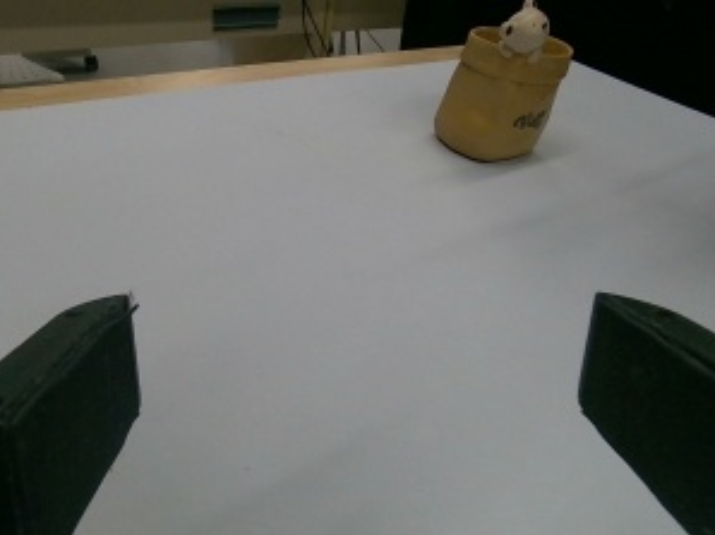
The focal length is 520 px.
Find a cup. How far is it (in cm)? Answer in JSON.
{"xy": [500, 101], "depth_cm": 35.6}
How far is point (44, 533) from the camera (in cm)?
6.6
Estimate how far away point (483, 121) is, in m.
0.366
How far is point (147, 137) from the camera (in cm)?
35.8
